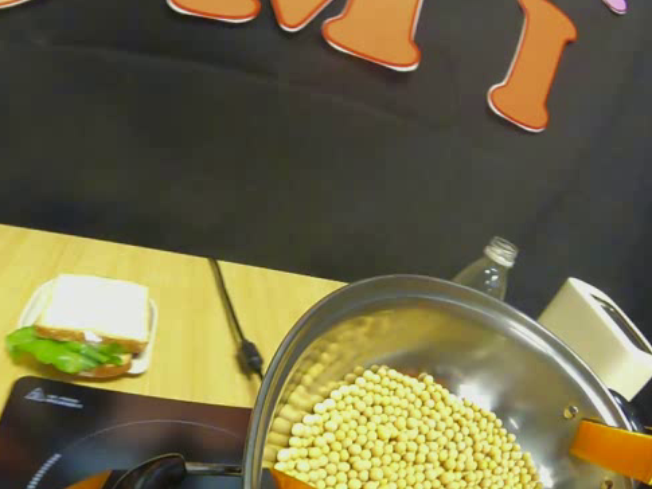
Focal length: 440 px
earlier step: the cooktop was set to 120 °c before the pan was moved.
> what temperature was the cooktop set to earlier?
120 °c
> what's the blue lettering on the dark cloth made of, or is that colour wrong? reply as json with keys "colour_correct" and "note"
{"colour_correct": false, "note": "the big letters on the dark cloth are orange, not blue"}
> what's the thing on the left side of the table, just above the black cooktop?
it's a sandwich on white bread with lettuce sticking out.
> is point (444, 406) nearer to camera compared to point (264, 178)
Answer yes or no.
yes
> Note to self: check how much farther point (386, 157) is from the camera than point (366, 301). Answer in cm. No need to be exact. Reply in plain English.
Estimated 45 centimetres.
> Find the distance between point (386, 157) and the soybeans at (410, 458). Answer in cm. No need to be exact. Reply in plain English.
Estimated: 55 centimetres.
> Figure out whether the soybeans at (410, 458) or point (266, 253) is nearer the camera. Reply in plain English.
That would be the soybeans at (410, 458).
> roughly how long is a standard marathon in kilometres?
about 42 km
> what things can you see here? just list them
pan of soybeans, sandwich, cooktop, bottle, white toaster-like box, cable, orange letters
